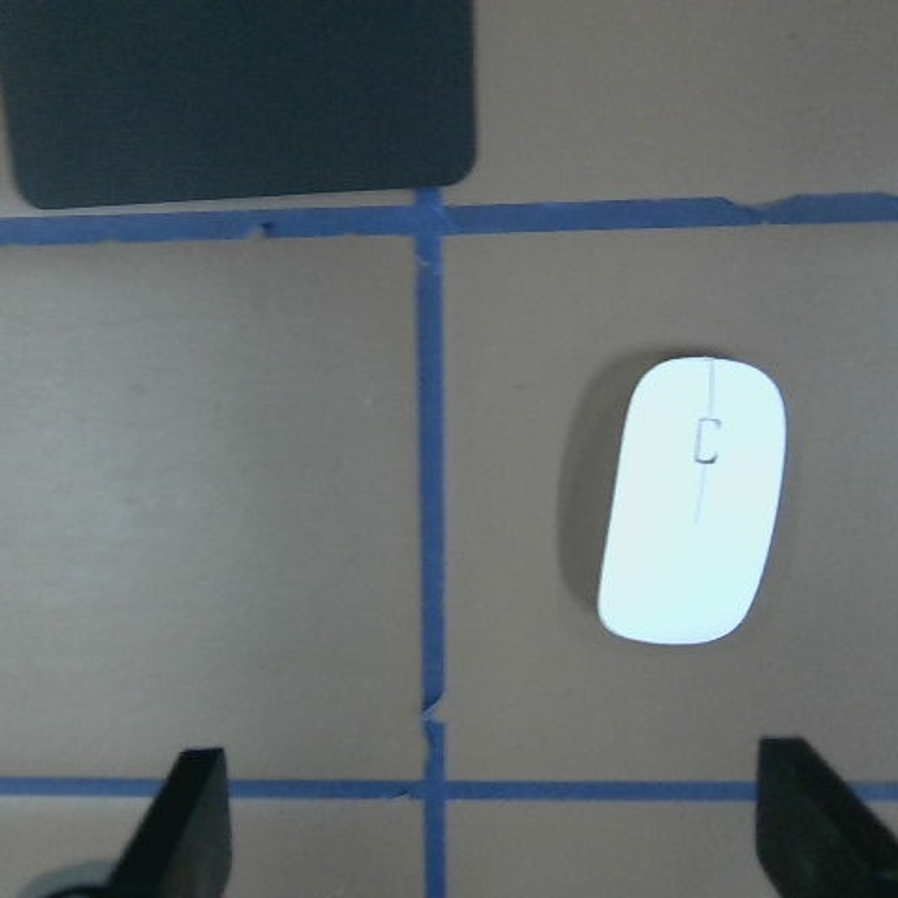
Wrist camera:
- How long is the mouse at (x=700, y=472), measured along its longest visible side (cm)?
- Probably 11.2cm.
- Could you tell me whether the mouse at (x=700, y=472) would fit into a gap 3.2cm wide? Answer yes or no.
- no
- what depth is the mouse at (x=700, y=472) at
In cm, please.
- Close to 30.5cm.
